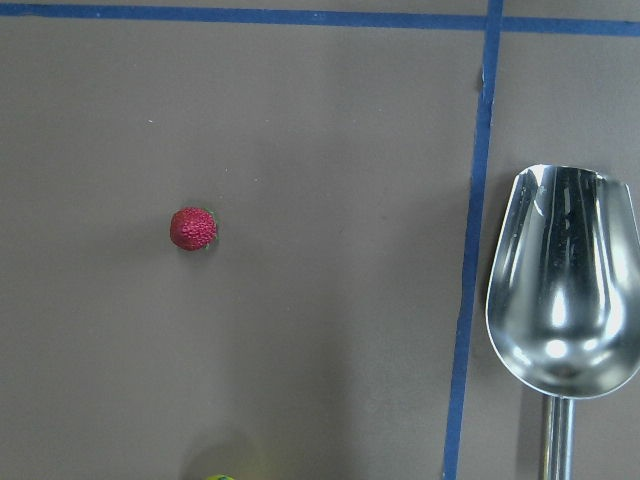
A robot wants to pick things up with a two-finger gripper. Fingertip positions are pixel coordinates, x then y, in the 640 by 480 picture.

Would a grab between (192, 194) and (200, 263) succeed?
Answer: Yes

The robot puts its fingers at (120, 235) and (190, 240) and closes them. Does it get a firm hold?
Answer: No

